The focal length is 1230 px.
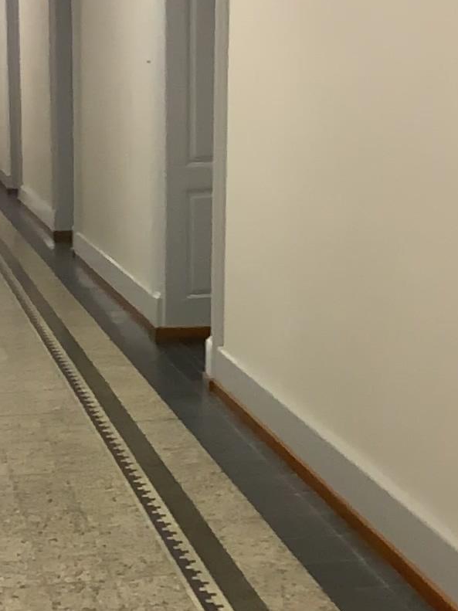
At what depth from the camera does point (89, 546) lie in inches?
154

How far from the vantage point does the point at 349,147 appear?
164 inches

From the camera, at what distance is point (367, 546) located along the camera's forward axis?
12.9 ft

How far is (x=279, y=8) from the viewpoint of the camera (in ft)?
15.6

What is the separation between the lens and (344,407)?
173 inches

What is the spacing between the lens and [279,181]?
484 centimetres

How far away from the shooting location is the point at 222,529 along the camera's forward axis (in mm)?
4067

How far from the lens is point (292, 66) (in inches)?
183
